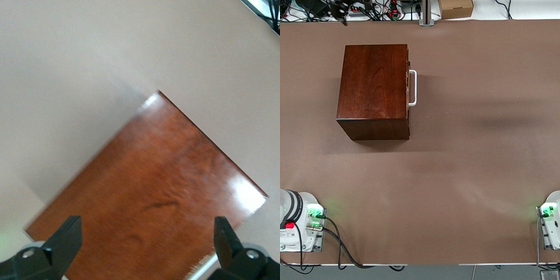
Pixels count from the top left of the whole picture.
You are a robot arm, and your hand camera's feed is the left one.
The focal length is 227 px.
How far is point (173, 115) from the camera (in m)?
0.38
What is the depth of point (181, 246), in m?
0.38
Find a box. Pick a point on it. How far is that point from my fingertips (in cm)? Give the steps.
Where the fingertips would meet: at (147, 227), depth ≈ 16.4 cm
Box: at (160, 192), depth ≈ 38.0 cm
Forward = object depth - fingertip depth = 38.0 - 16.4 = 21.6 cm
Right of the fingertips ≈ 0.8 cm
Down from the fingertips ≈ 2.2 cm
Straight-line distance = √(forward² + right² + down²) = √(21.6² + 0.8² + 2.2²) = 21.7 cm
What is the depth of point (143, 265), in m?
0.38
